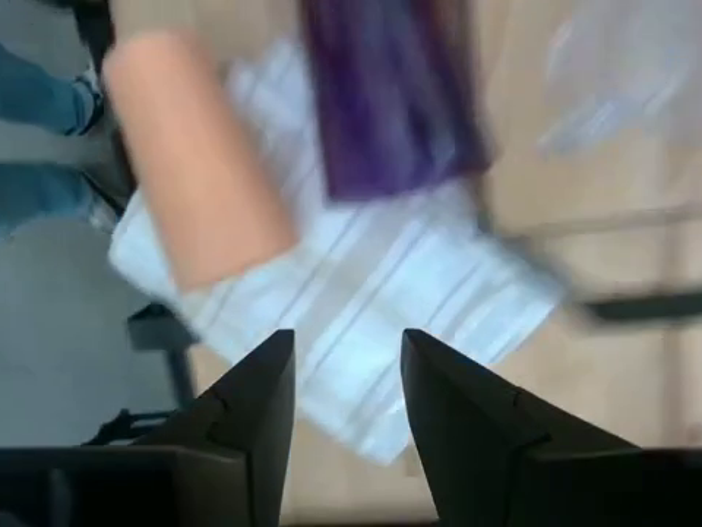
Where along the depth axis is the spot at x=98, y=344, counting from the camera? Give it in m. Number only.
1.182

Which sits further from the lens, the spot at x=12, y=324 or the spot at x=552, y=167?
spot at x=12, y=324

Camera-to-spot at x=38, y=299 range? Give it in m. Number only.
1.162

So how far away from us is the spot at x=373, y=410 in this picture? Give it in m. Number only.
0.320

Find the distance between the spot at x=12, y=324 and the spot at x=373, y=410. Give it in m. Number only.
1.271

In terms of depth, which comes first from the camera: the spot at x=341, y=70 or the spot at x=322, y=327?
spot at x=341, y=70

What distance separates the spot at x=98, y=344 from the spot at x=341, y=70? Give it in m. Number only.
1.190

